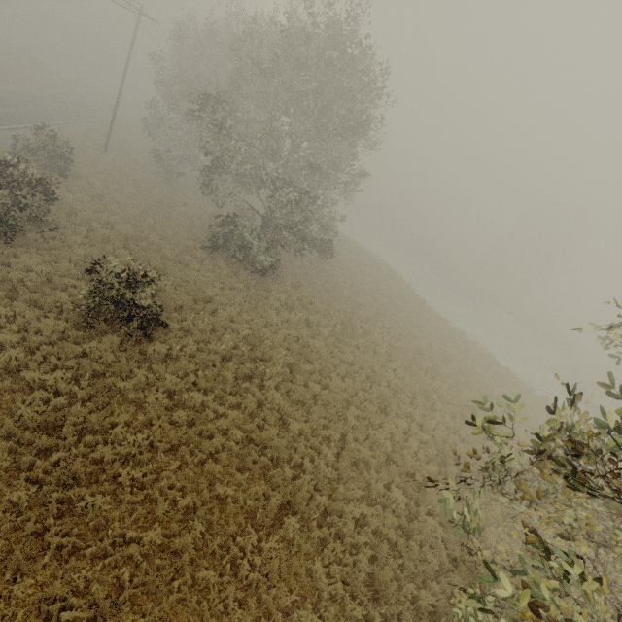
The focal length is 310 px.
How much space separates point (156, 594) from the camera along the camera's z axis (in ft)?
21.4

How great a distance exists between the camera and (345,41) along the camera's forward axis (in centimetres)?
1442

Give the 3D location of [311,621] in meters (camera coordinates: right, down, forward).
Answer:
(0.01, 6.86, 6.87)

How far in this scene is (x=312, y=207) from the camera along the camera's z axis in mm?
23453

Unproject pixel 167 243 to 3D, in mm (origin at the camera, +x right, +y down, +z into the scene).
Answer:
(-8895, -4191, 19297)

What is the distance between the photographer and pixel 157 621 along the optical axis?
6.06 meters

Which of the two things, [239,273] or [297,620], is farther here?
[239,273]

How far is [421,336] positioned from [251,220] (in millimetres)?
16202

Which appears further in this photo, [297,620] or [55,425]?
[55,425]

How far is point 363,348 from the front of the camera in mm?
18422

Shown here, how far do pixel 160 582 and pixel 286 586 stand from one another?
2889 mm

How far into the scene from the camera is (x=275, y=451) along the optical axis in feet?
33.9

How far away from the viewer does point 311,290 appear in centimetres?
2258

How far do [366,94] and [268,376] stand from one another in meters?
15.5

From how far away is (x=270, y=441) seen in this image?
33.5 feet

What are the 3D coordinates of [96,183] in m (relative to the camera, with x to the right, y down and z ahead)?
(-15.58, -9.29, 22.61)

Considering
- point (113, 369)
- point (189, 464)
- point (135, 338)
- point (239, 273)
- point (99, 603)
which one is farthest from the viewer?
point (239, 273)

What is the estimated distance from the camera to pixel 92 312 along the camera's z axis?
11.9 metres

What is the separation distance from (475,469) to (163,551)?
1238 cm

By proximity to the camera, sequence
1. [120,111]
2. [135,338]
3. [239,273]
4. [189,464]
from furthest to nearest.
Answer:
[120,111]
[239,273]
[135,338]
[189,464]

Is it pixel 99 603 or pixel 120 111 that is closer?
pixel 99 603
